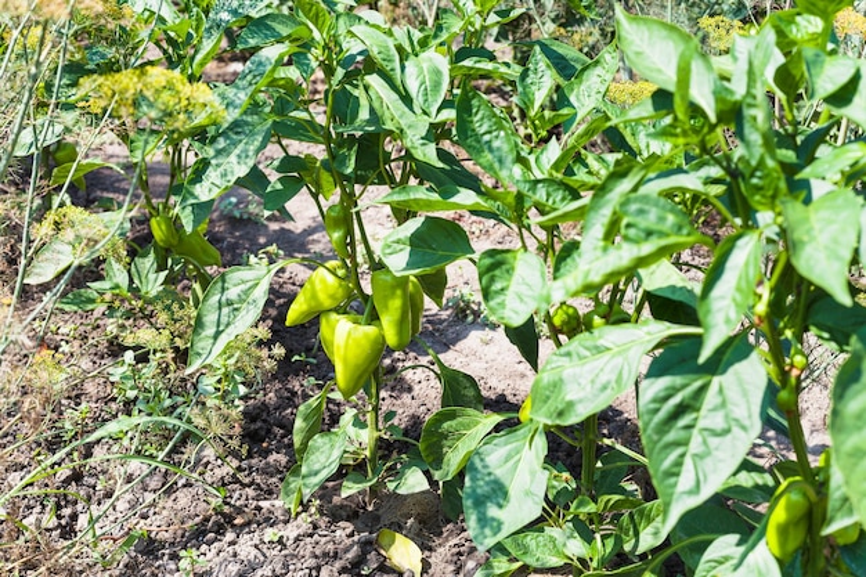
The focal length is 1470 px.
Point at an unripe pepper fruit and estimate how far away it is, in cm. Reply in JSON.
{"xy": [789, 520], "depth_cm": 119.0}
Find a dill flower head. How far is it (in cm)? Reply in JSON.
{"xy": [152, 98], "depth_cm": 134.4}
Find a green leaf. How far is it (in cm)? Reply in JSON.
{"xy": [699, 419], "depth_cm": 113.7}
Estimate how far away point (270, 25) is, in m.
1.483
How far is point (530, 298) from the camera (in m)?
1.269
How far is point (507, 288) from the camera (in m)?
1.287
